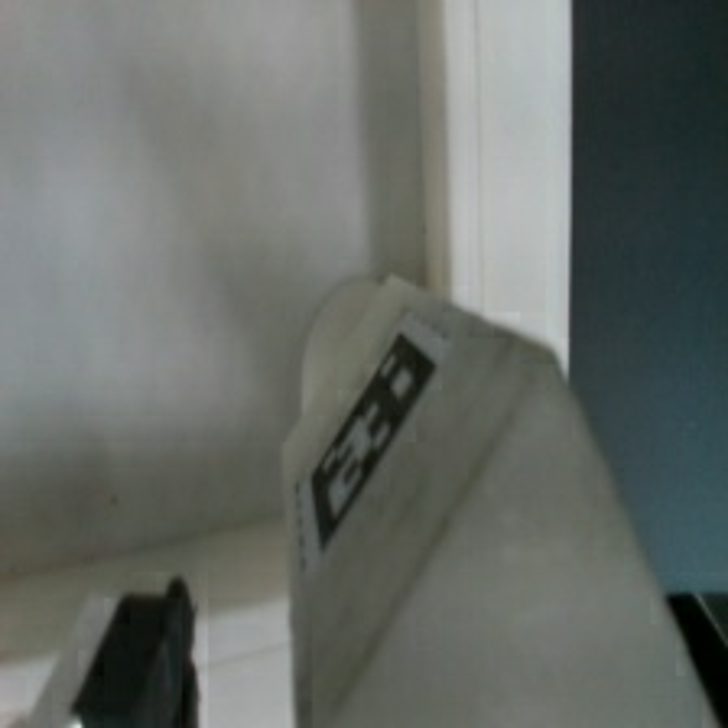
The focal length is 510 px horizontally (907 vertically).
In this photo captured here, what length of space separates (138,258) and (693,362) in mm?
161

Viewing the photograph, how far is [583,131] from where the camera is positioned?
0.468ft

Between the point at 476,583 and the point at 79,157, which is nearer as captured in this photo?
the point at 476,583

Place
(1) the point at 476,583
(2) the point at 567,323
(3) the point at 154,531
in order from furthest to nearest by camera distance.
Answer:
(3) the point at 154,531 > (2) the point at 567,323 > (1) the point at 476,583

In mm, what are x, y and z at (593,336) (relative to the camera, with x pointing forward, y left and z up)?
(153, -66, 4)

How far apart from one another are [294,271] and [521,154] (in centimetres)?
5.9

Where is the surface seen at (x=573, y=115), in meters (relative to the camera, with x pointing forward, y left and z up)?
(0.142, -0.056, 0.038)

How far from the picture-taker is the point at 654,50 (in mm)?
142

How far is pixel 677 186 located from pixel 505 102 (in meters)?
0.072

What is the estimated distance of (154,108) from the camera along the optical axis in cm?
12.4

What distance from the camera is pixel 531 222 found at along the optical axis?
0.375 feet

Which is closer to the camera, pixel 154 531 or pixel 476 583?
pixel 476 583

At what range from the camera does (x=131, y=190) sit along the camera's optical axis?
0.126 m

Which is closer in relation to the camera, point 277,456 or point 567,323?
point 567,323

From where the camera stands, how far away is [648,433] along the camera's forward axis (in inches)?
6.32

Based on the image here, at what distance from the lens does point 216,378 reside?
136mm

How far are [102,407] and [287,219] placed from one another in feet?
0.181

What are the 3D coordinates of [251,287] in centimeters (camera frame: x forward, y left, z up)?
(13.4, 3.1, 1.0)

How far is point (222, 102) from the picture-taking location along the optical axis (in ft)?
0.413

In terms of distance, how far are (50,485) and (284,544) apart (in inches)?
2.42

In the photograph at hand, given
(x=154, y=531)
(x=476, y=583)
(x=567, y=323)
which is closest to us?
(x=476, y=583)

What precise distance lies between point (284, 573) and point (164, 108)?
2.76 inches

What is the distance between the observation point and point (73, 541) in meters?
0.138
